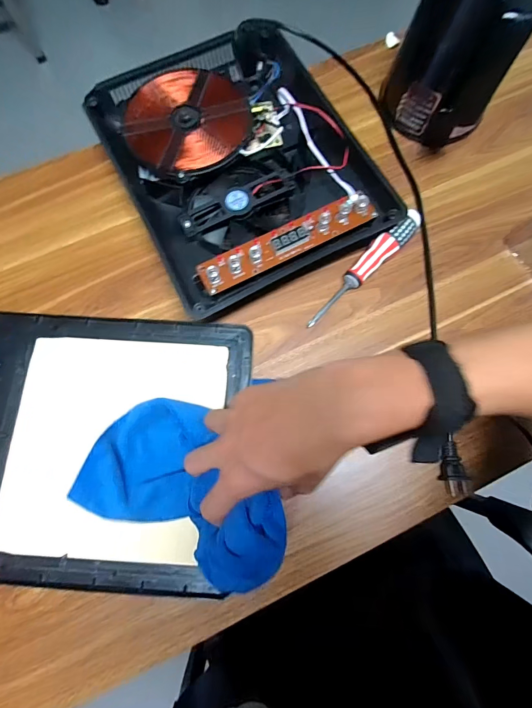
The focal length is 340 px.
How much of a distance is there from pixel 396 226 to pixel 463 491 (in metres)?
0.299

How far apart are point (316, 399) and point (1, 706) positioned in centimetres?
42.7

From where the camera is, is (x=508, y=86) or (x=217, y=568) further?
(x=508, y=86)

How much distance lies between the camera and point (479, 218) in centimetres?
45.1

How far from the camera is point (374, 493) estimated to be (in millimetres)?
364

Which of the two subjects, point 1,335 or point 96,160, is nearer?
point 1,335

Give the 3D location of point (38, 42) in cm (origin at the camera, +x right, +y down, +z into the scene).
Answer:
(-99.4, -136.6, 149.7)

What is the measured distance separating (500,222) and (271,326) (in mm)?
332

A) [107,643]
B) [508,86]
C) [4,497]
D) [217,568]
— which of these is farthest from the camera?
[508,86]

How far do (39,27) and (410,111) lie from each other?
1919 mm

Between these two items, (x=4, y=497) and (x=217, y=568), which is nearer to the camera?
(x=217, y=568)

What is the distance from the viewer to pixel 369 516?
0.360 meters

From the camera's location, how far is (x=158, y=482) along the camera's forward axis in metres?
0.330

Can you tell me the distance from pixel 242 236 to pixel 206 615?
410mm

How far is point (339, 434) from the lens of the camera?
0.709 ft

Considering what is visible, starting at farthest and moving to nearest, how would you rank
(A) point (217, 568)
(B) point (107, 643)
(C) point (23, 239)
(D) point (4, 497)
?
(C) point (23, 239)
(D) point (4, 497)
(B) point (107, 643)
(A) point (217, 568)

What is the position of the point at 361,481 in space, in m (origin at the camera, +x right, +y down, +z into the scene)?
(0.102, 0.136, 0.366)

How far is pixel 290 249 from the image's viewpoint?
1.231 ft

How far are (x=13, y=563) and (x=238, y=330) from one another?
1.073ft

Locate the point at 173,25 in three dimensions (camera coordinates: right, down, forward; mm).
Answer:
(-456, -1620, 1684)

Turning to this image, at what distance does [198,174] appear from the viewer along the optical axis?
409 millimetres

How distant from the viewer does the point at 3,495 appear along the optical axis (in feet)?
1.189

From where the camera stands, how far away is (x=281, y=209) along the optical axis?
43.7 cm
